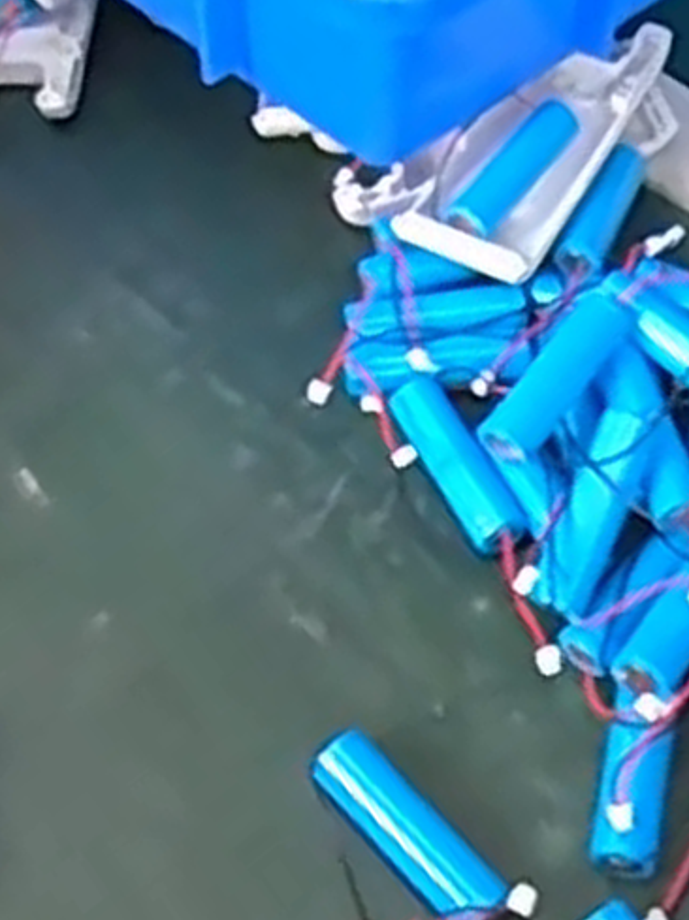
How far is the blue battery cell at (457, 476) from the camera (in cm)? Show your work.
Endpoints: (405, 383), (506, 542)
Actual size ≈ 4.9 cm
Size in the image = √((506 − 405)² + (542 − 383)²) = 188 px
Focal length ≈ 1500 px
Distance = focal length × actual size / size in the image = 1500 × 4.9 / 188 = 39.1 cm
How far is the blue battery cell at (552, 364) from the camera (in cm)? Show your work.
Endpoints: (616, 296), (496, 457)
Actual size ≈ 5.1 cm
Size in the image = √((616 − 496)² + (457 − 296)²) = 201 px
Distance = focal length × actual size / size in the image = 1500 × 5.1 / 201 = 38.1 cm
